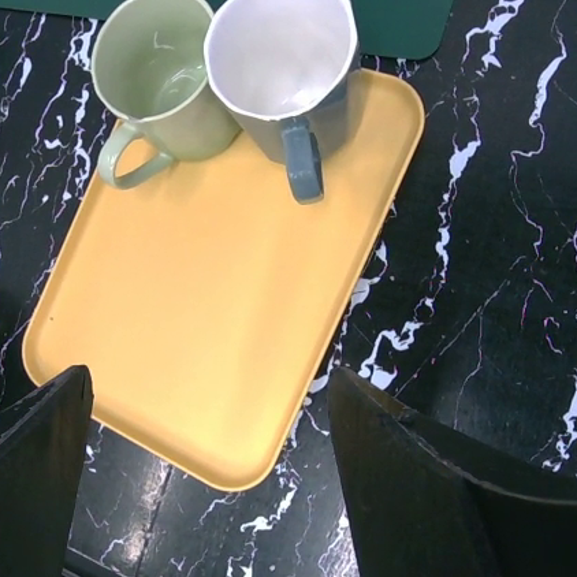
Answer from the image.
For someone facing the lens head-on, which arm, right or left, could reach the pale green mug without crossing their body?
right
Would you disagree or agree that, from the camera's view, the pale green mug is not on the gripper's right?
agree
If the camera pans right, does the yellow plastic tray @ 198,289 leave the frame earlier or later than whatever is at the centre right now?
earlier
